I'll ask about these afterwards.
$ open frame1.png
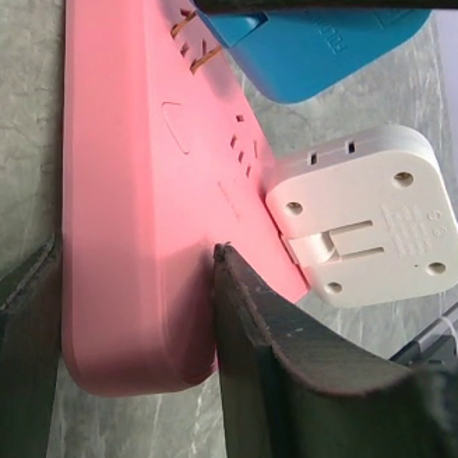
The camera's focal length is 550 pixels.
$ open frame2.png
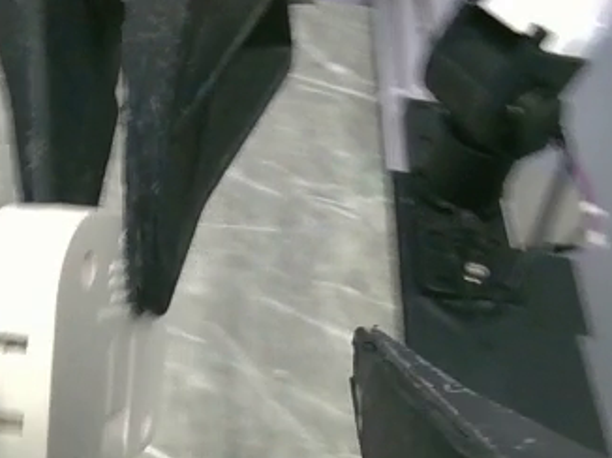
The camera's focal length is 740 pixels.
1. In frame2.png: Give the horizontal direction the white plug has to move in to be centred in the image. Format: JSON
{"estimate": "right"}
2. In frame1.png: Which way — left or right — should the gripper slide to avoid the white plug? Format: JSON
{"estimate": "left"}
